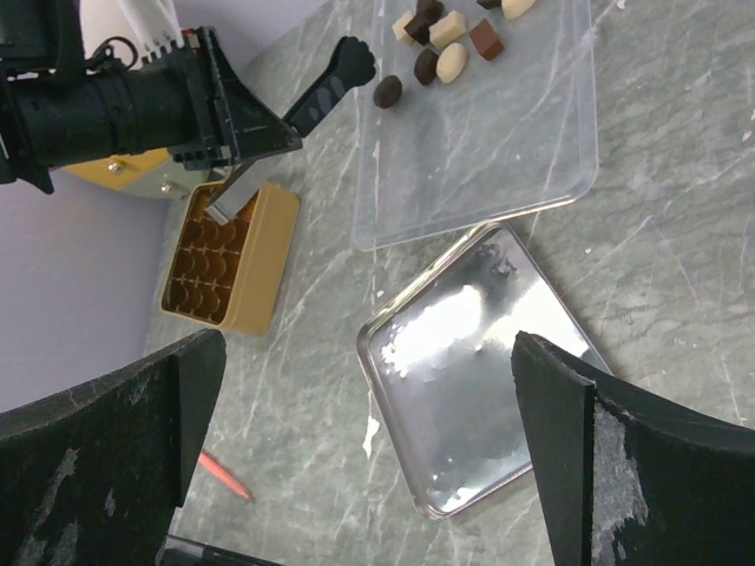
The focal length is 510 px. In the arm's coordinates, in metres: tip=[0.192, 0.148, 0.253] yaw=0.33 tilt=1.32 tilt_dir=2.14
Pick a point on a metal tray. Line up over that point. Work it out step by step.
Metal tray: at (434, 342)
Going straight down, the gripper lands at: (646, 411)
Gap right in the picture ≈ -0.159 m
Gap up in the picture ≈ 0.069 m
Picture right, in the arm's axes = (cos(yaw), sin(yaw)) = (cos(0.33), sin(0.33)) = (0.946, 0.324)
Picture up, in the arm's axes = (-sin(yaw), cos(yaw)) = (-0.324, 0.946)
Move = gap right · picture right + gap up · picture up = -0.159 · (0.946, 0.324) + 0.069 · (-0.324, 0.946) = (-0.173, 0.014) m
New position = tip + move = (0.192, 0.148) + (-0.173, 0.014) = (0.019, 0.162) m
Distance to move = √((-0.173)² + 0.014²) = 0.174 m
Lined up to begin with (within 0.02 m)? 0.174 ≥ 0.02, so no
